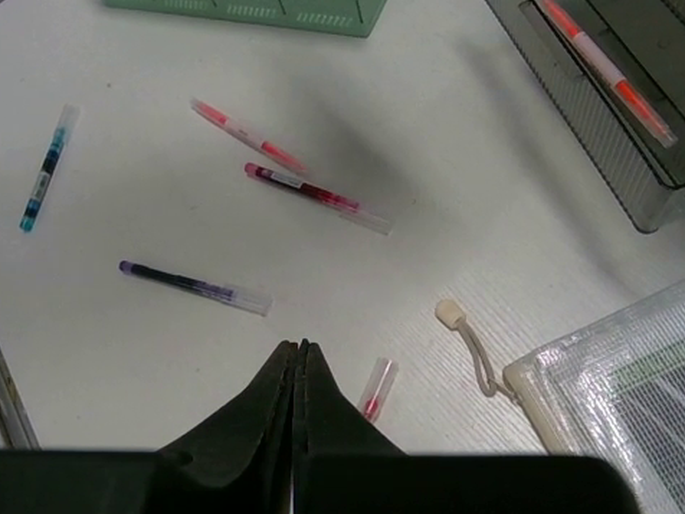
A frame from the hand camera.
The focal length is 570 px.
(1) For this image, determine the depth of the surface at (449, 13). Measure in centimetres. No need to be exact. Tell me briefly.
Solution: 52 centimetres or so.
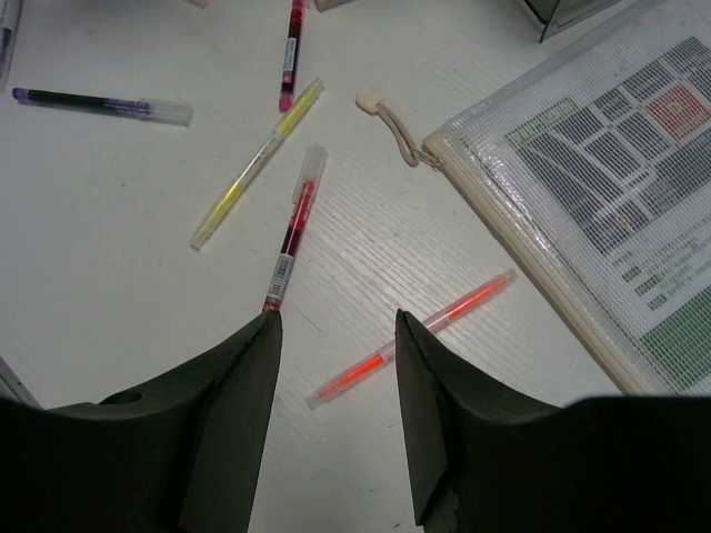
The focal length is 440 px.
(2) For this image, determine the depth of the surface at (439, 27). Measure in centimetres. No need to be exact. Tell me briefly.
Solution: 34 centimetres or so.
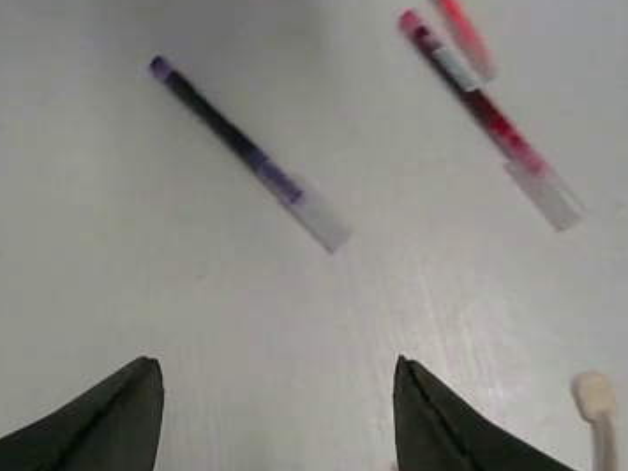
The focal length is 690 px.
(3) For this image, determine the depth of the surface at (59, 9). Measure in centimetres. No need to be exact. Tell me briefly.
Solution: 39 centimetres or so.
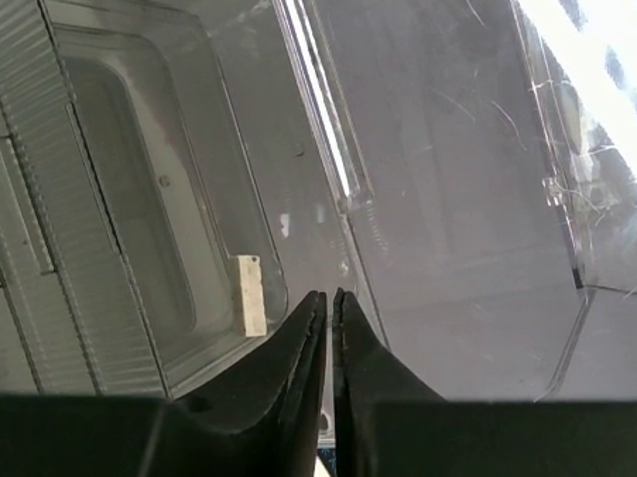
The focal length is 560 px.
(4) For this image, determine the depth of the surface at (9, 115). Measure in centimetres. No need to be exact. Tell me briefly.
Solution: 27 centimetres or so.
